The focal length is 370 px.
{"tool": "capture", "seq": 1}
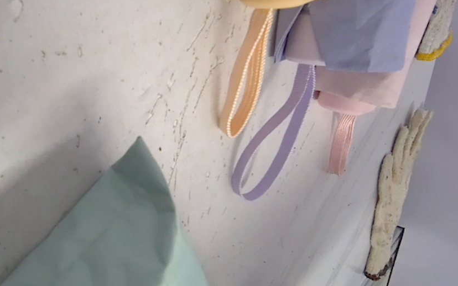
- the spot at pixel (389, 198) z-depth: 54.0 cm
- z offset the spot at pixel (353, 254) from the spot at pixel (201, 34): 35.6 cm
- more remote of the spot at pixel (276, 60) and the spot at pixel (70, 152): the spot at pixel (276, 60)
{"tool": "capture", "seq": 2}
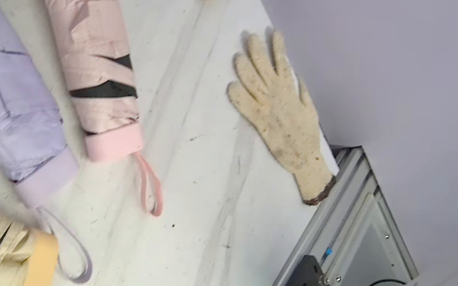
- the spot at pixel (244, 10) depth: 50.7 cm
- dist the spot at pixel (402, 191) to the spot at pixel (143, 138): 48.1 cm
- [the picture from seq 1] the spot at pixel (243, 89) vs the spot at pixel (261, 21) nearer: the spot at pixel (261, 21)
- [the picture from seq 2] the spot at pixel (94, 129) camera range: 29.2 cm
